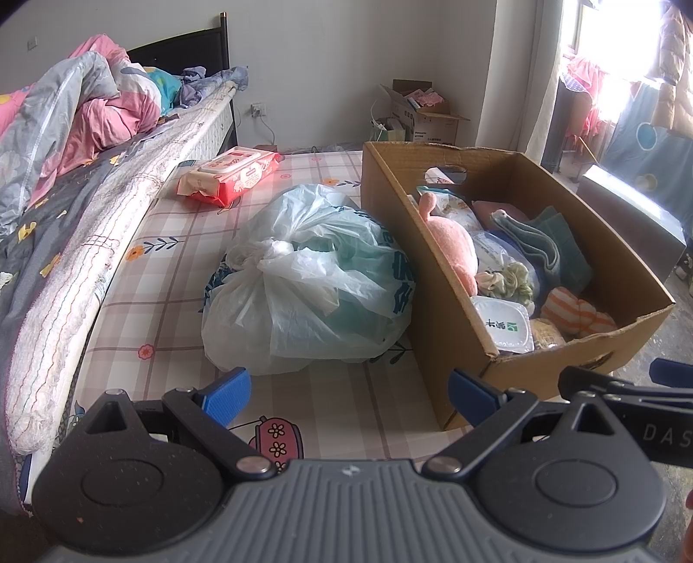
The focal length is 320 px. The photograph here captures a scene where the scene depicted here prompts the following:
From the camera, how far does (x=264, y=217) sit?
311mm

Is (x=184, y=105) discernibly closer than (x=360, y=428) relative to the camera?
No

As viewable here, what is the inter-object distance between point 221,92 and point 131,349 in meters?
1.434

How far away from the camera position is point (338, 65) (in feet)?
5.233

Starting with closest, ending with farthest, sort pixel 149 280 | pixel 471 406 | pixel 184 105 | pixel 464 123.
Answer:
pixel 471 406 → pixel 149 280 → pixel 184 105 → pixel 464 123

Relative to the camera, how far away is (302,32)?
1400mm

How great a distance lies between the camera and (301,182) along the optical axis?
0.587 metres

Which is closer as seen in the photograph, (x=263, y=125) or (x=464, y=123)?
(x=464, y=123)

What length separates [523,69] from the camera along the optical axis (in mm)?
1215

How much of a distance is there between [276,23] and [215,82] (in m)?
0.591

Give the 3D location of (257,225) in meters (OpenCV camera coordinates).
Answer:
(-0.096, -0.071, 0.315)

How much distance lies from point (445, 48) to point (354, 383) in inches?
81.70

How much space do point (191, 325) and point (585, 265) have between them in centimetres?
50.6

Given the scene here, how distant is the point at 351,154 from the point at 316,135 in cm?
141.2

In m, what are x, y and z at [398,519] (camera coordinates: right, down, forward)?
(0.008, 0.038, 0.045)

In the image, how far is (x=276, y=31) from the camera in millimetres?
1367

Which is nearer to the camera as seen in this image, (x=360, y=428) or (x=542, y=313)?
(x=360, y=428)

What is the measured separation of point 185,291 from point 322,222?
212 mm

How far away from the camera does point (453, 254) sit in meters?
0.313

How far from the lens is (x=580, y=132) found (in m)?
1.537

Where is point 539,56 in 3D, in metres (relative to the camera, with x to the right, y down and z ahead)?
(0.974, -1.239, 1.109)

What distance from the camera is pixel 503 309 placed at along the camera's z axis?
0.949 feet

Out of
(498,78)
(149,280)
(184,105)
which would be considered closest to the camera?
(149,280)
